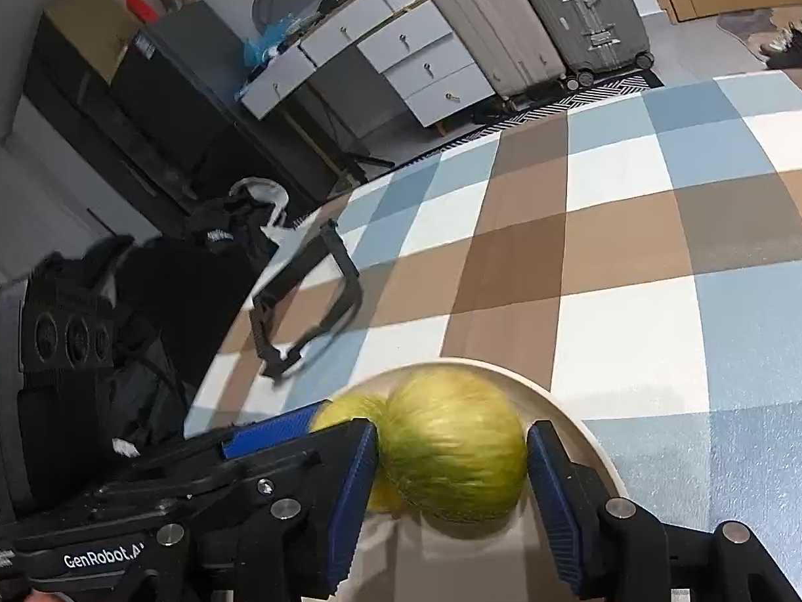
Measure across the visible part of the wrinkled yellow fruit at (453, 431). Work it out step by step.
True span ≈ 5.3 cm
Opposite edges: (453, 367), (453, 520)
Span in the image = 520 − 367 = 153 px
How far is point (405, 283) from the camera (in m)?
0.272
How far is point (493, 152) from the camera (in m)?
0.316
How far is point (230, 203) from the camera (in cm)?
84.2
